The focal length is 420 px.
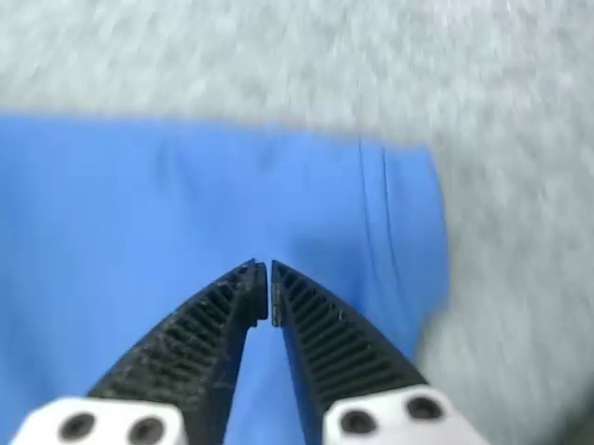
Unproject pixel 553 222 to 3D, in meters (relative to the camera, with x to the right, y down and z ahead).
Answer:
(0.097, 0.000, 0.162)

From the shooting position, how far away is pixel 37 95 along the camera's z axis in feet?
0.538

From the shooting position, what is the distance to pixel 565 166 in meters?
0.160

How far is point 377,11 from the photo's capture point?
15.8cm

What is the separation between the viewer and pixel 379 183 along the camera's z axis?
16.3 cm

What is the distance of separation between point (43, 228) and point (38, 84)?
0.184 feet

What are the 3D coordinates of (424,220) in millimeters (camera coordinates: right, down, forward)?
(49, -1, 163)

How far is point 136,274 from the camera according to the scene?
16.8 centimetres

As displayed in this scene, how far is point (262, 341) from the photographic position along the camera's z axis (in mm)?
169

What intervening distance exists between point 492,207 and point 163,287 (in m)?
0.131

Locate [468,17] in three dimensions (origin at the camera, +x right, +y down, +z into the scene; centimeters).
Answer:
(6.3, -7.6, 15.7)

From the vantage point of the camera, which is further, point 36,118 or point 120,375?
point 36,118

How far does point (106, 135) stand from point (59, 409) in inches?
4.59

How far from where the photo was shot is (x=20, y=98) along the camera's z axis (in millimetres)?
164

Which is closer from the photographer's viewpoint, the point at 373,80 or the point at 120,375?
the point at 120,375

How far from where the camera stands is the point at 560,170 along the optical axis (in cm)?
16.1

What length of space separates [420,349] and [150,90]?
14.5cm

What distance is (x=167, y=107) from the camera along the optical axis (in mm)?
163

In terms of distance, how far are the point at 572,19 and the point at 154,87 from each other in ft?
0.518

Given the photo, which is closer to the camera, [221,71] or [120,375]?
[120,375]

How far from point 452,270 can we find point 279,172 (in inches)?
3.01
